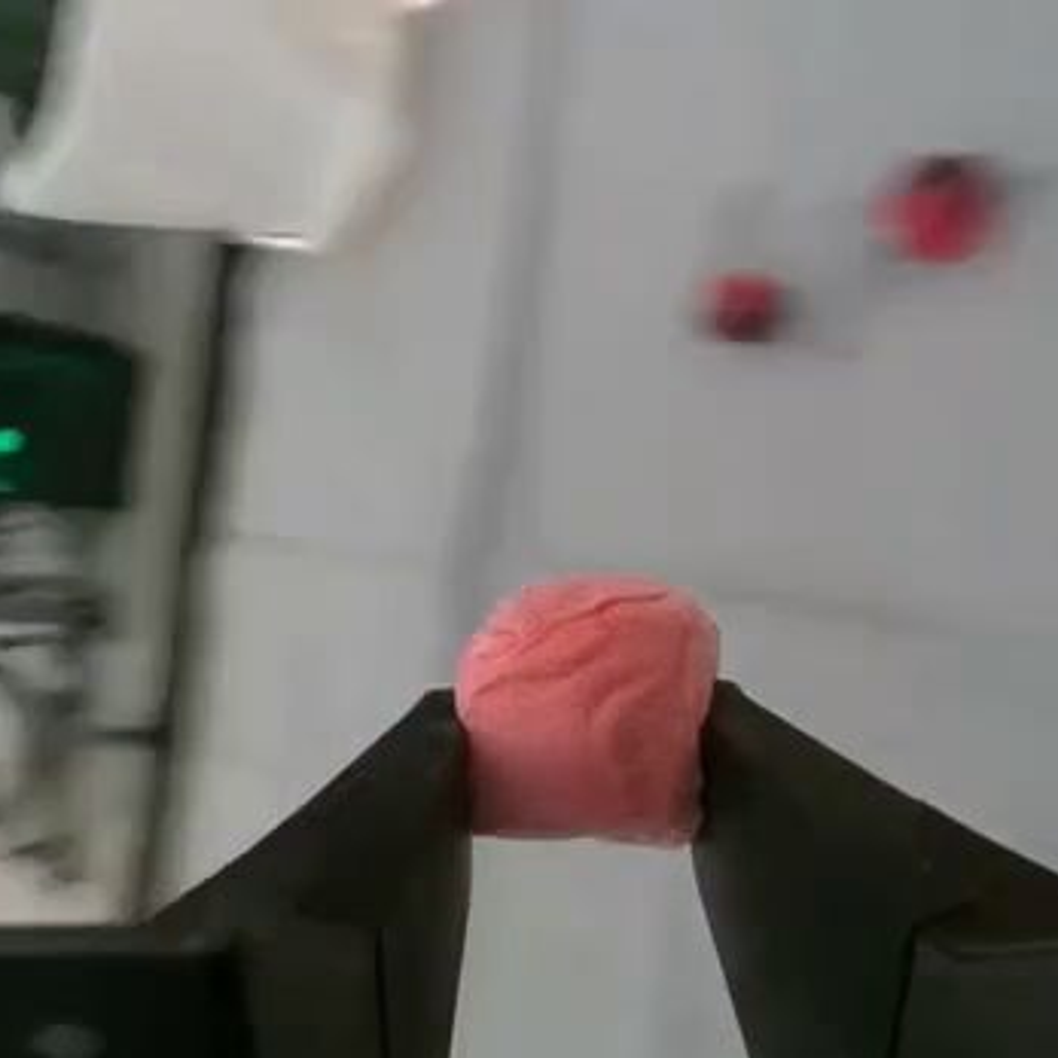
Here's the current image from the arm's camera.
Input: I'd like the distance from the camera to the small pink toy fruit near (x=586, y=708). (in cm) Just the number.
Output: 9.7
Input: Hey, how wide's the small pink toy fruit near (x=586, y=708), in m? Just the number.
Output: 0.025
